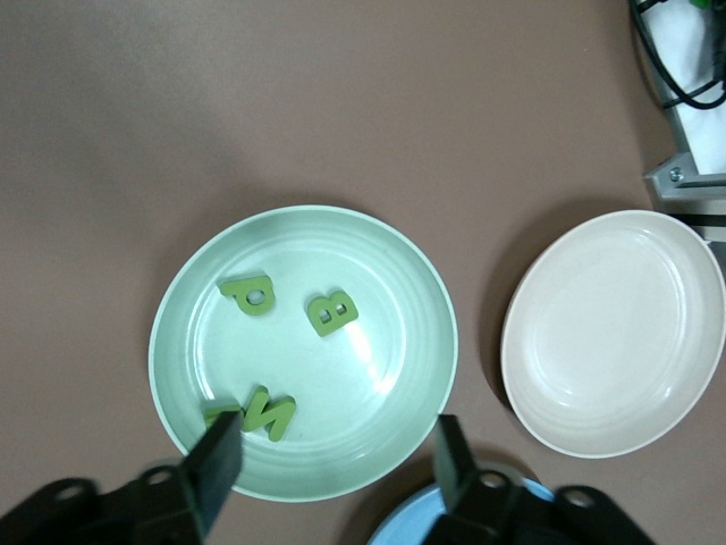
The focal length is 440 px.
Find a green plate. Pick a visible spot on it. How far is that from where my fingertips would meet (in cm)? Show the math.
Where the fingertips would meet: pixel (339, 443), depth ≈ 16.4 cm
Green plate: pixel (419, 295), depth ≈ 30.0 cm
Forward = object depth - fingertip depth = 30.0 - 16.4 = 13.6 cm
Right of the fingertips ≈ 4.6 cm
Down from the fingertips ≈ -5.0 cm
Total distance = √(forward² + right² + down²) = √(13.6² + 4.6² + (-5.0)²) = 15.2 cm
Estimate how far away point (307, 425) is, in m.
0.306
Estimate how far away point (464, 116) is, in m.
0.305
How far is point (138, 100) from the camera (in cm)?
25.8
